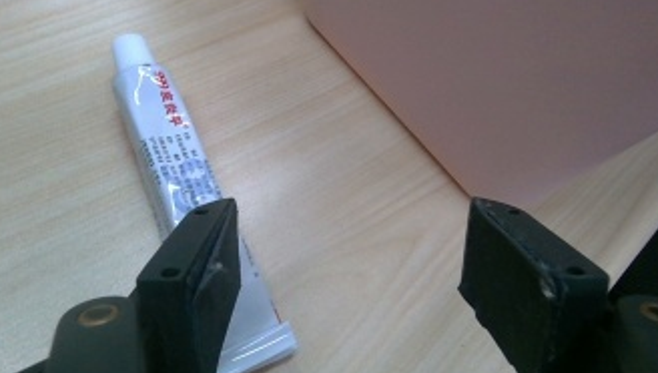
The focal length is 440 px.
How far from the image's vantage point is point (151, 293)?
0.219 feet

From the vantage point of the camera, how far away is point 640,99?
12.9 centimetres

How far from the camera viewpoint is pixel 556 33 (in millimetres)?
135

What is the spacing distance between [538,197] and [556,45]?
0.198ft

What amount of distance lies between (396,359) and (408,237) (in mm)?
49

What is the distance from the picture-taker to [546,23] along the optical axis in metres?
0.136

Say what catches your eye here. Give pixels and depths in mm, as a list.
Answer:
- white tube [175, 177]: 144 mm

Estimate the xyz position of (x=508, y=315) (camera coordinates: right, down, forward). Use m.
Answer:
(0.034, 0.024, 0.082)

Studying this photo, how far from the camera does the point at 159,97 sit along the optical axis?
0.154m

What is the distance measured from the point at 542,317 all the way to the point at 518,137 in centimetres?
10.5

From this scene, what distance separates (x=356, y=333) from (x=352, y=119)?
0.094 m

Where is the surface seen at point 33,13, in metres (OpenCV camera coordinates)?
(-0.122, -0.072, 0.176)

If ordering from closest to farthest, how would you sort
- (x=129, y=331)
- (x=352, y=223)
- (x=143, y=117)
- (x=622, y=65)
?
(x=129, y=331), (x=622, y=65), (x=143, y=117), (x=352, y=223)

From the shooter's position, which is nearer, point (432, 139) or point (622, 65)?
point (622, 65)

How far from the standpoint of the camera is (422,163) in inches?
7.82

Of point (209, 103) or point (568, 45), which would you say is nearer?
point (568, 45)

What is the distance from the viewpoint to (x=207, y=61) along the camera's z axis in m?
0.191

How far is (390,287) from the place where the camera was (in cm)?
16.8
